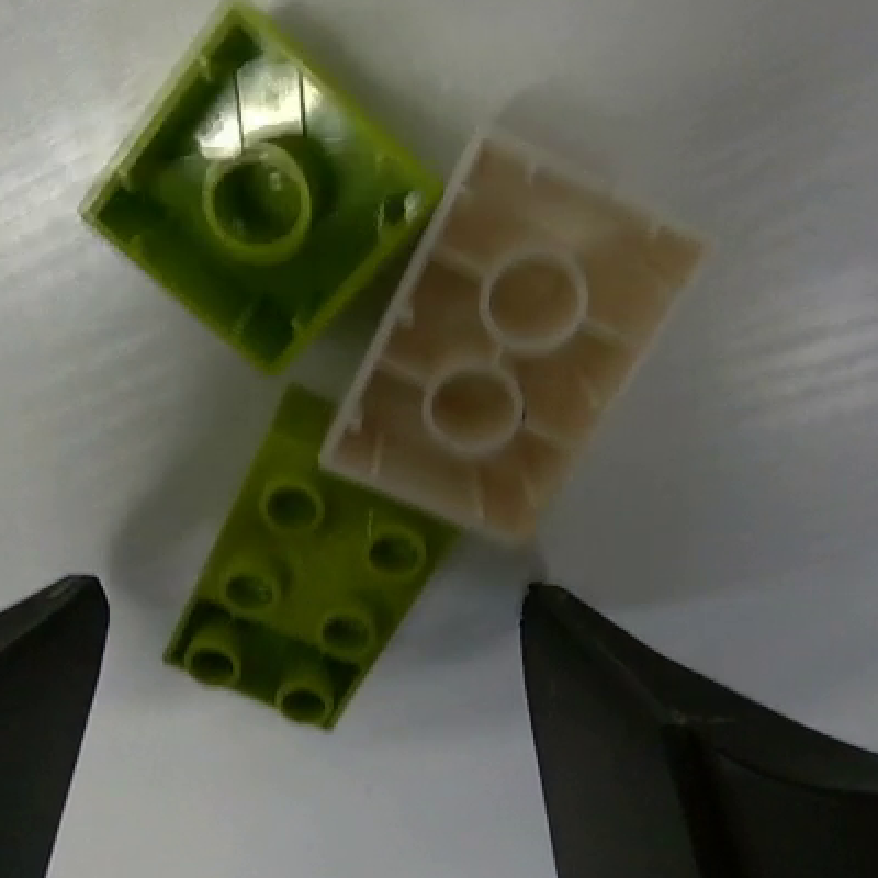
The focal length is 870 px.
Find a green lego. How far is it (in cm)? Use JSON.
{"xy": [257, 192], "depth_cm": 10.7}
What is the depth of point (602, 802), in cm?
10.2
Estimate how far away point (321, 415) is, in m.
0.130
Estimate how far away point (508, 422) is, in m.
0.115
